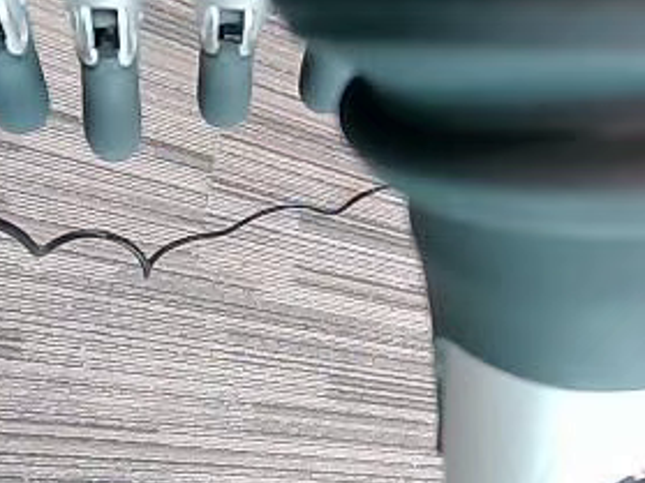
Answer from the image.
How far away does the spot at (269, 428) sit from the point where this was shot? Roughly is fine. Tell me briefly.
728 mm or so.
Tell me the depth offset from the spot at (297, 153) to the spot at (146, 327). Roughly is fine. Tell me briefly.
-119 mm, approximately.
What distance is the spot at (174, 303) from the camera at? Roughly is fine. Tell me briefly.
676 mm from the camera.
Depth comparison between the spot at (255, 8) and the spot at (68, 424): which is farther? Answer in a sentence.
The spot at (68, 424) is deeper.
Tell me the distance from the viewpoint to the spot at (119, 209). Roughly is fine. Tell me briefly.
Looks like 649 mm.
